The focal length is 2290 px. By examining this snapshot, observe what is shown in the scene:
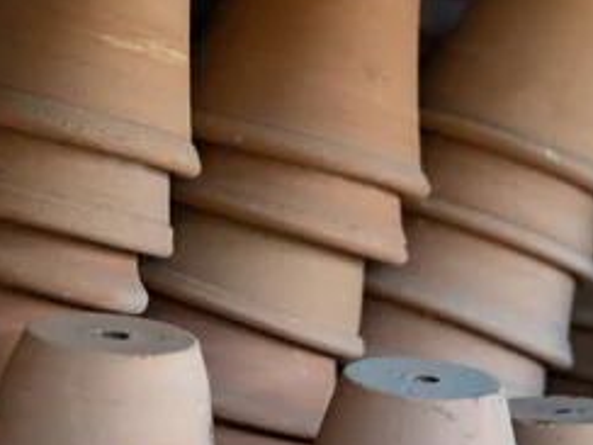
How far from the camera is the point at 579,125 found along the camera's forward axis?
258 cm

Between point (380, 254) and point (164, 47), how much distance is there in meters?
0.33

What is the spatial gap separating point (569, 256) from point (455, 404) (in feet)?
1.89

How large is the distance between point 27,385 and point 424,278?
0.68m

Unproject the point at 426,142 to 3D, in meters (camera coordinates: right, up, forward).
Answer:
(0.15, 0.09, 2.59)

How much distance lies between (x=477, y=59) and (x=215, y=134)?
1.27ft

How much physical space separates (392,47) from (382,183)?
147 millimetres

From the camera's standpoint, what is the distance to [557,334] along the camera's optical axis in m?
2.58

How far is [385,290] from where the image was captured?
2501 millimetres

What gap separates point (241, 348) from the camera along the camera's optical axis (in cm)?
233

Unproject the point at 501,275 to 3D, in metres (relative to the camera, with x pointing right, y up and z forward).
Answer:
(0.23, -0.06, 2.54)

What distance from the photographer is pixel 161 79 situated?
88.8 inches

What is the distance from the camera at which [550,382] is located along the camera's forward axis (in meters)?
2.76

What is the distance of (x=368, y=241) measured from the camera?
7.79 feet

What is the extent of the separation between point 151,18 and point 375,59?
10.6 inches

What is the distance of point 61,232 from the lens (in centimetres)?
220

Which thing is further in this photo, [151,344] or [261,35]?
[261,35]

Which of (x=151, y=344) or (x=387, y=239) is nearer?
(x=151, y=344)

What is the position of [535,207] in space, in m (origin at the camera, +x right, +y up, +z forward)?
(0.27, 0.02, 2.57)

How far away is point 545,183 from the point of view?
258cm

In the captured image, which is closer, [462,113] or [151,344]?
[151,344]
